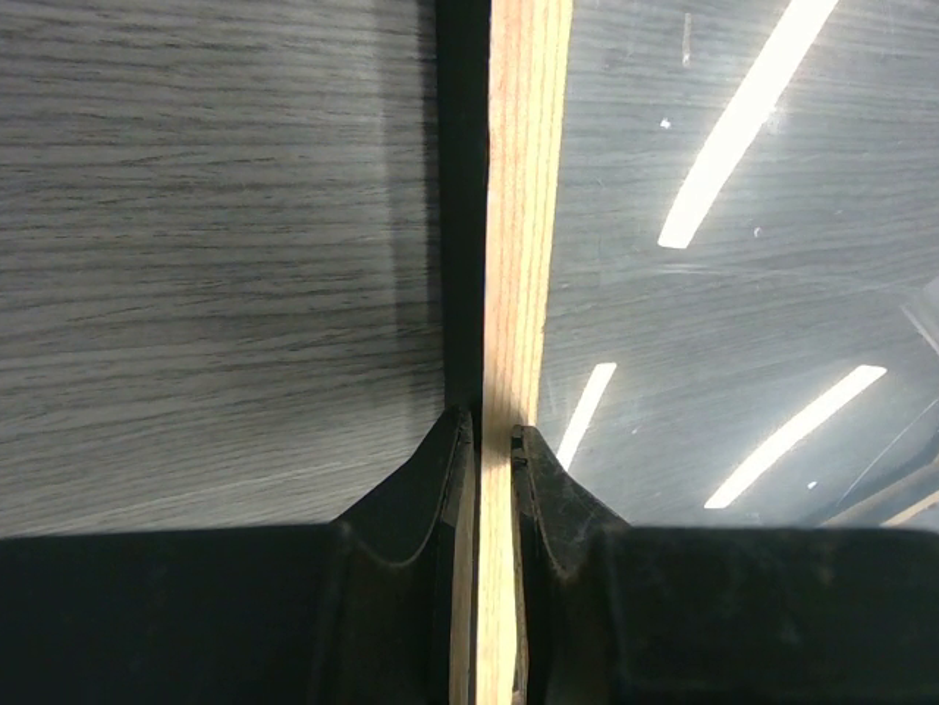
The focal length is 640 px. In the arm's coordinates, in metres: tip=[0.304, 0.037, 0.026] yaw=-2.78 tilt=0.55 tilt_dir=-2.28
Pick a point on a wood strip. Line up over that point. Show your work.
Wood strip: pixel (511, 382)
Where the gripper would land: (462, 390)
Offset right in the picture ≈ 0.006 m
Offset up in the picture ≈ 0.012 m
Picture right, in the arm's axes = (cos(yaw), sin(yaw)) = (cos(-2.78), sin(-2.78)) = (-0.935, -0.354)
Picture up, in the arm's axes = (-sin(yaw), cos(yaw)) = (0.354, -0.935)
Move = offset right × picture right + offset up × picture up = 0.006 × (-0.935, -0.354) + 0.012 × (0.354, -0.935) = (-0.001, -0.013) m
Target = tip + move = (0.304, 0.037) + (-0.001, -0.013) = (0.303, 0.024) m
Length of the move = √((-0.001)² + (-0.013)²) = 0.013 m
Lined up already (within 0.02 m)? 0.013 < 0.02, so yes
